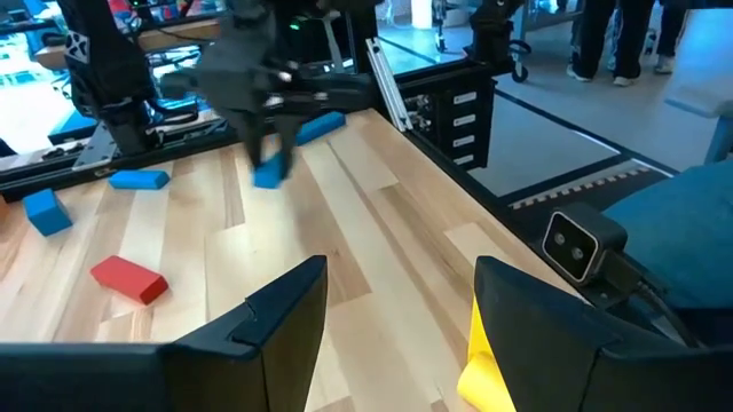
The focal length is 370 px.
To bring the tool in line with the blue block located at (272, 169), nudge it left.
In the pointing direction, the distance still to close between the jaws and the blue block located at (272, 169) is 0.241m.
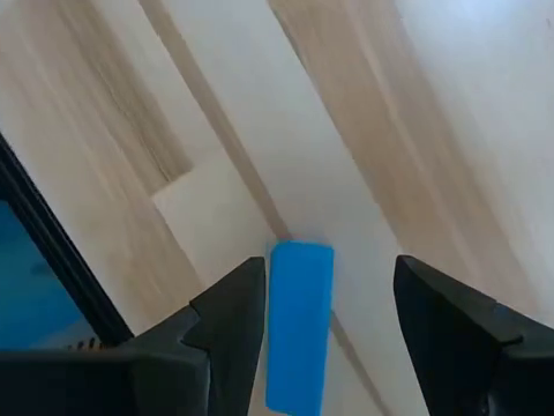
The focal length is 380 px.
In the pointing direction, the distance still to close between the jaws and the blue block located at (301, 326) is 0.027m.
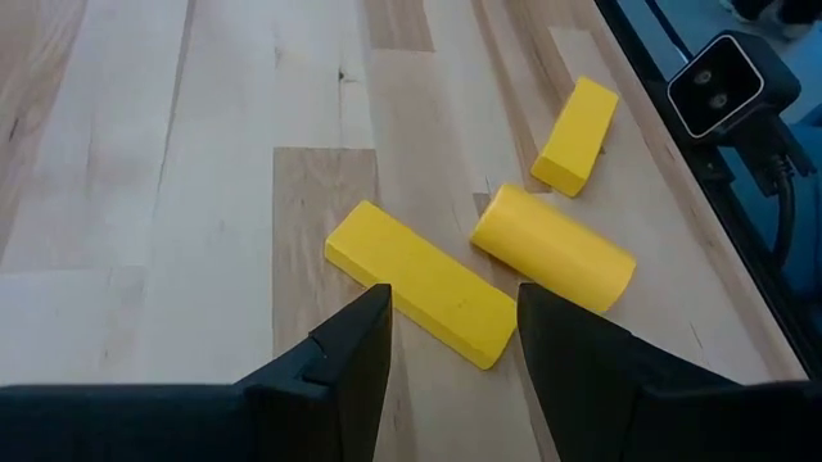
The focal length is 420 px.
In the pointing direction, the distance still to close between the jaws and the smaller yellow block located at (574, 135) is 0.119m.
